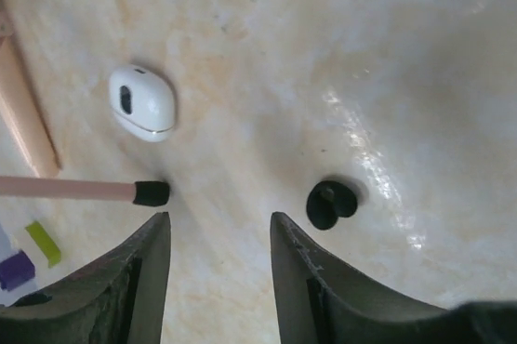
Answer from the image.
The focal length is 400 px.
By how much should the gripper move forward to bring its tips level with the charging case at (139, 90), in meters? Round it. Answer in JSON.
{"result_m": 0.11}
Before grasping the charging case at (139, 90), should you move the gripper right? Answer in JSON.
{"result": false}
